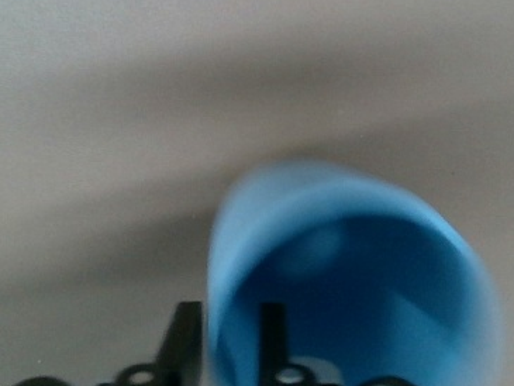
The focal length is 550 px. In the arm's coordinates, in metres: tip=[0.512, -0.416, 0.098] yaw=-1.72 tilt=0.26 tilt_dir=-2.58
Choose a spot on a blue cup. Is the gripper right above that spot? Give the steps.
Blue cup: pixel (358, 299)
Spot straight below the gripper: (229, 335)
Error right in the picture ≈ 0.059 m
Error up in the picture ≈ -0.028 m (as if seen from straight overhead; perspective puts the point's pixel above the landing spot)
Picture right, in the arm's axes = (cos(yaw), sin(yaw)) = (cos(-1.72), sin(-1.72)) = (-0.149, -0.989)
Picture up, in the arm's axes = (-sin(yaw), cos(yaw)) = (0.989, -0.149)
Move = error right × picture right + error up × picture up = 0.059 × (-0.149, -0.989) + (-0.028) × (0.989, -0.149) = (-0.036, -0.054) m
Target = tip + move = (0.512, -0.416) + (-0.036, -0.054) = (0.476, -0.470) m
Length of the move = √((-0.036)² + (-0.054)²) = 0.065 m
Lined up (within 0.02 m)? 0.065 ≥ 0.02, so no
